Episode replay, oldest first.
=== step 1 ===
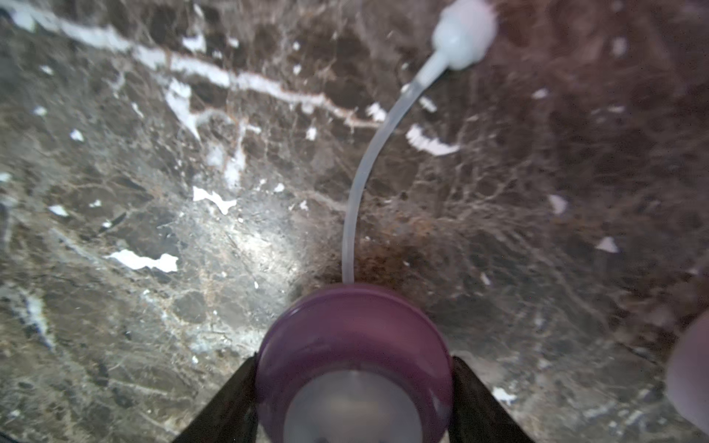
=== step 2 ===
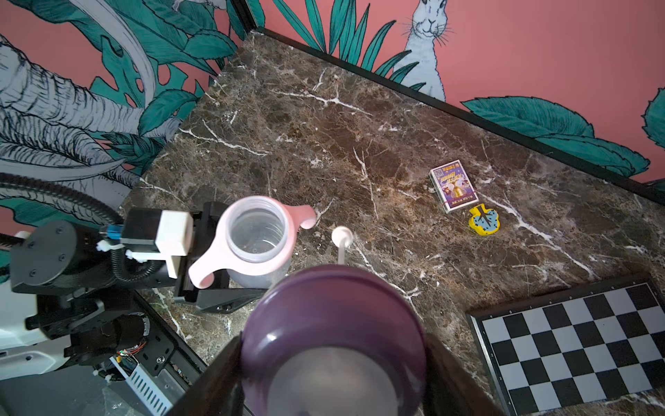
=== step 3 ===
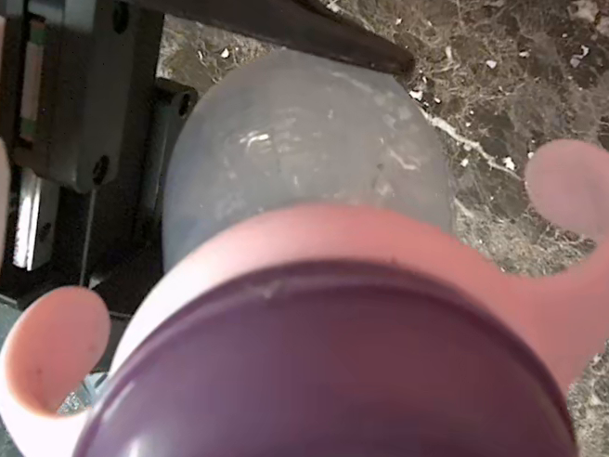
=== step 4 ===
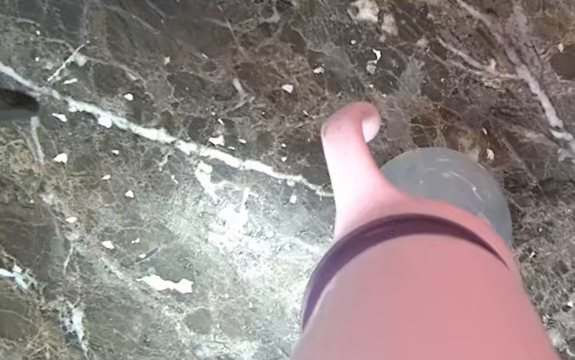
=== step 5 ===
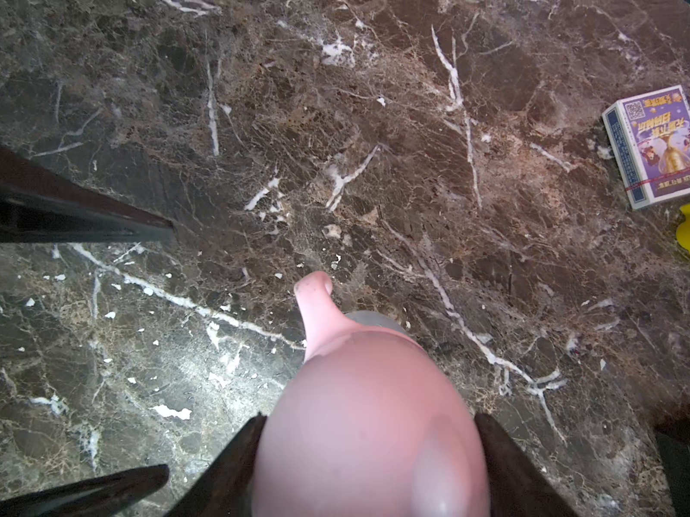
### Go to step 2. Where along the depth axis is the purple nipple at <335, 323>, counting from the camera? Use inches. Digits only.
2.7

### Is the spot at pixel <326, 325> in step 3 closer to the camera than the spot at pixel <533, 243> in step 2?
yes

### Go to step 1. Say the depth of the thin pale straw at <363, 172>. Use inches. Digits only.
4.0

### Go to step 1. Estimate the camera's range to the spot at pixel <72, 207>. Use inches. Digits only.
4.3

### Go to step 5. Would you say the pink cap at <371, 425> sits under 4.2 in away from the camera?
yes

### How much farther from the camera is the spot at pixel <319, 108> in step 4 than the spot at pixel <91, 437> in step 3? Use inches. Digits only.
8.0

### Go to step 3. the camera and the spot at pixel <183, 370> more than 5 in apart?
no

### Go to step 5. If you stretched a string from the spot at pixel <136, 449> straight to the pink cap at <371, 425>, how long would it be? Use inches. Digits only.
10.8

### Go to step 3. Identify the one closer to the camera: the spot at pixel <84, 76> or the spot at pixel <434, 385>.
spot at pixel <434, 385>

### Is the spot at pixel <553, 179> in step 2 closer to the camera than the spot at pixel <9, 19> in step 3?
no

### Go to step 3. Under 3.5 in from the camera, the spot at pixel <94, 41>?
no

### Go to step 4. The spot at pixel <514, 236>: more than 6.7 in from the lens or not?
yes

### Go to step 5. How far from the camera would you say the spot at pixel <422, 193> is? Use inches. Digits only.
10.1

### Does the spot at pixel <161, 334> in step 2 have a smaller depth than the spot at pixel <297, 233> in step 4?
no

